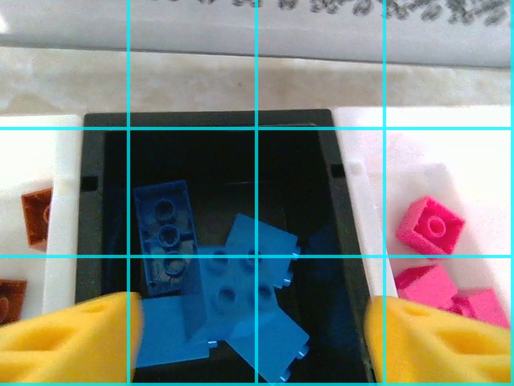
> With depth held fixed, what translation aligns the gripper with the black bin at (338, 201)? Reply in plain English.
Needs 3.9 cm to the right and 0.5 cm up to point at the black bin at (338, 201).
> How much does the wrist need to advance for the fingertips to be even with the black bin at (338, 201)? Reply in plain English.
6.3 cm in the pointing direction.
